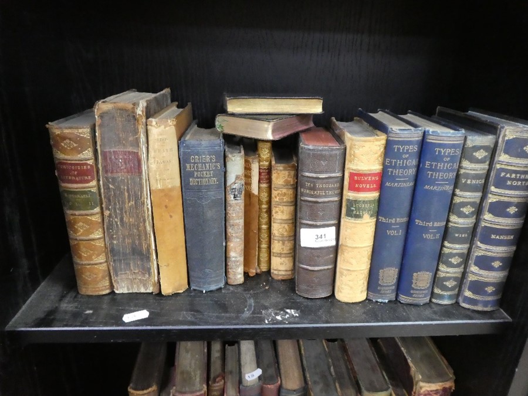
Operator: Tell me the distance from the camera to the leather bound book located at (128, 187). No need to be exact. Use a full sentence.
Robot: The estimated depth of the leather bound book located at (128, 187) from the camera is 53 cm.
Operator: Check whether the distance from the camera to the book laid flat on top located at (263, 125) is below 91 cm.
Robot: Yep.
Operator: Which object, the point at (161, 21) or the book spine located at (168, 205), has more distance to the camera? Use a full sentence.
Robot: Comparing the book spine located at (168, 205) and the point at (161, 21), the more distant object is the point at (161, 21).
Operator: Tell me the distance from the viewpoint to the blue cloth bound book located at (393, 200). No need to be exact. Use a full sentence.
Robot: Seen from the camera, the blue cloth bound book located at (393, 200) lies at a depth of 54 cm.
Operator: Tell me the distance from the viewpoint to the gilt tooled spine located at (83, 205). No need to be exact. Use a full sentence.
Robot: From the lens, the gilt tooled spine located at (83, 205) is about 53 cm away.
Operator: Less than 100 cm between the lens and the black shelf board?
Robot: Yep.
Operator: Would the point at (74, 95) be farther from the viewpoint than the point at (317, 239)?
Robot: Yep.
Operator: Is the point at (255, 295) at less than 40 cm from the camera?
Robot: Nope.
